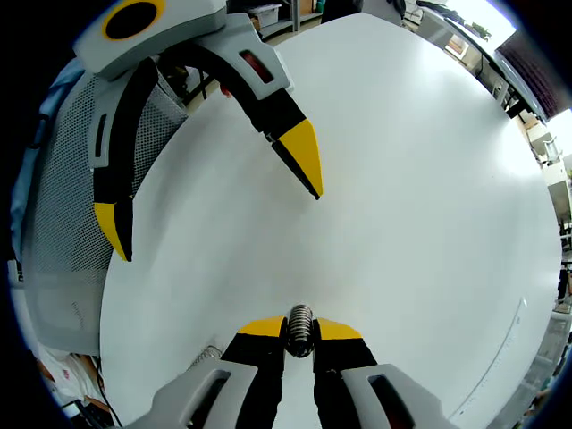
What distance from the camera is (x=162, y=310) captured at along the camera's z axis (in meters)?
0.139

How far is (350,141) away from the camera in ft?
0.506

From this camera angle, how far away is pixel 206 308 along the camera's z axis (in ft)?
0.458

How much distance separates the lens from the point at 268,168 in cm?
15.2

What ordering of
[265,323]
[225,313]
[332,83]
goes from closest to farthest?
1. [265,323]
2. [225,313]
3. [332,83]

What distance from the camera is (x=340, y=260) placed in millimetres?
143

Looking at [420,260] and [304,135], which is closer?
[304,135]

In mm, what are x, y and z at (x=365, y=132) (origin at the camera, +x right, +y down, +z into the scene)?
(66, -91, 155)

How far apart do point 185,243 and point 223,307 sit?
0.211 feet

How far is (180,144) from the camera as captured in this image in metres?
0.158

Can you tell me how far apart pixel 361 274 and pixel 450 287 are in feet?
0.352

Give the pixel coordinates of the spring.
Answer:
(301, 330)

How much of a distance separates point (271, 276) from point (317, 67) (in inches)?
9.38

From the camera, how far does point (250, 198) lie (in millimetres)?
149

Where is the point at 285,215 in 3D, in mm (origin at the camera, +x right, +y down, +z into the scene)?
(-8, -9, 147)

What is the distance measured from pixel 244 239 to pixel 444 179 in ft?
0.678

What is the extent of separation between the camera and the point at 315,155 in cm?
9.8

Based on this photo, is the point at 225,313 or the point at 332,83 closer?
the point at 225,313
